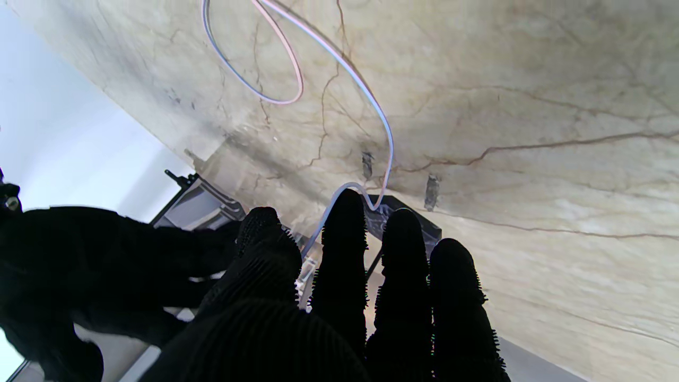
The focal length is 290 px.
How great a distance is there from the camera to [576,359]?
0.312 metres

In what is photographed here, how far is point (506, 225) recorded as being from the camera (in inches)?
7.48

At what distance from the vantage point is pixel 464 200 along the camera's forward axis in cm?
19.6

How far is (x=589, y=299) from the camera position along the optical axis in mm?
204

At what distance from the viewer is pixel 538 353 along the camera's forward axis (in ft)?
1.229

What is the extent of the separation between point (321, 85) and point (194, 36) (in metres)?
0.122

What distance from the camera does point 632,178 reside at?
115 mm

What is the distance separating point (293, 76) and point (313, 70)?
0.074 feet

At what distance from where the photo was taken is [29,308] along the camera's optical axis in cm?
18.3

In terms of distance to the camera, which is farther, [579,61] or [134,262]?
[134,262]

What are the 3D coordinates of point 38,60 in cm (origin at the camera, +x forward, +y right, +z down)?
(100.8, -103.9, -50.1)

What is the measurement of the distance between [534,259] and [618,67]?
0.498 ft

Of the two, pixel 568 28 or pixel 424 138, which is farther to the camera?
pixel 424 138

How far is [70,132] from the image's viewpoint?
3.827ft

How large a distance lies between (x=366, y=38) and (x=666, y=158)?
4.90 inches

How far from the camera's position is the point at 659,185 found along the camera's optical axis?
11.1cm

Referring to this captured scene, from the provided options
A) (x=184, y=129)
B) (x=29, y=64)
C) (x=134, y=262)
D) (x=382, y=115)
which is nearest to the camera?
(x=382, y=115)

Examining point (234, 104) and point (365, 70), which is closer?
point (365, 70)

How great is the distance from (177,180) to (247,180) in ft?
1.712

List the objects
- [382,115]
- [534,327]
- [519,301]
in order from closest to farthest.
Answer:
[382,115]
[519,301]
[534,327]

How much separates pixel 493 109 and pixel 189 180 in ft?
3.224

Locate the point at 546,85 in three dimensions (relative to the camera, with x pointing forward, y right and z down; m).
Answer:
(0.106, 0.079, -0.043)

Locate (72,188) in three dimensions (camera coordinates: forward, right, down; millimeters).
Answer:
(1260, -1135, -55)
